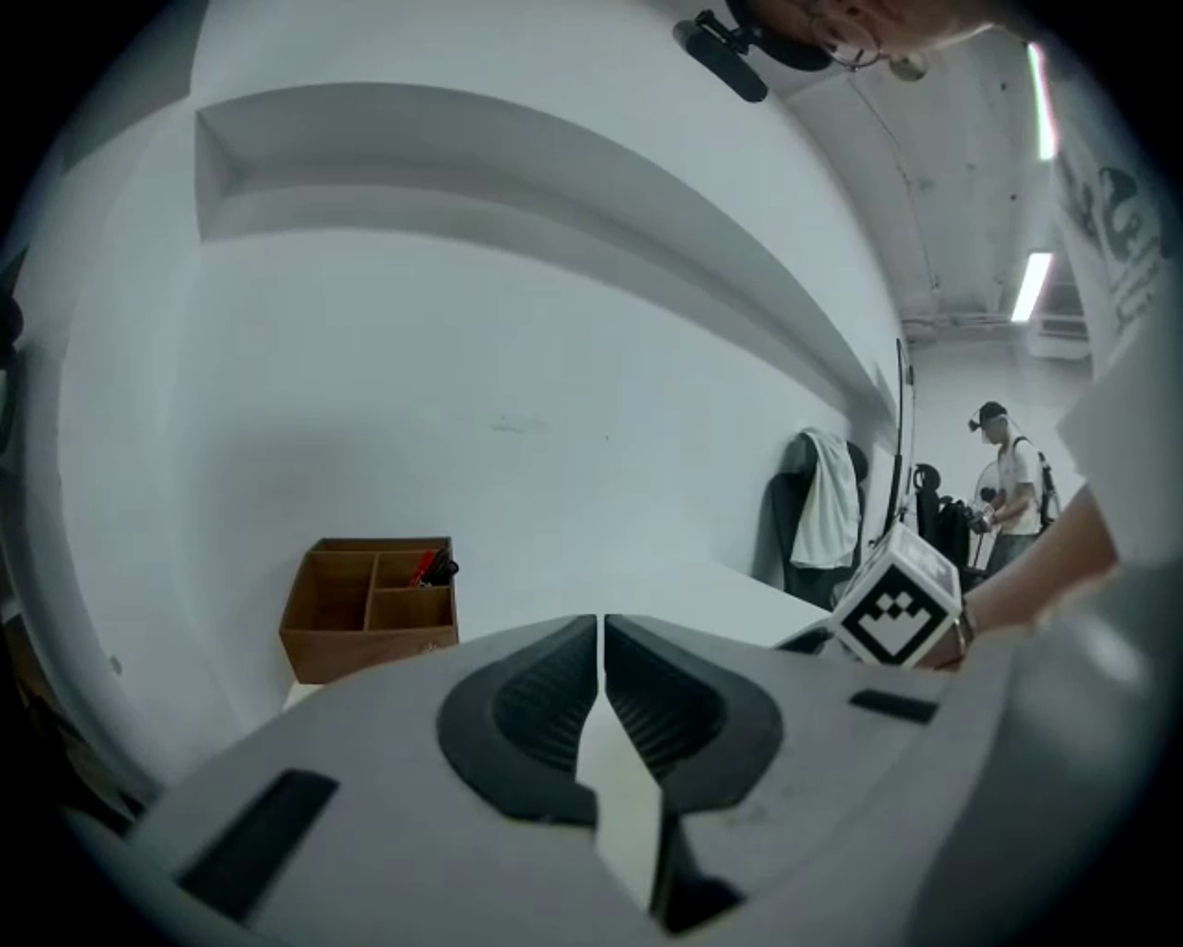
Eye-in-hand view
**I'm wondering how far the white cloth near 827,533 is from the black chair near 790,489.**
Just about 7.2 inches.

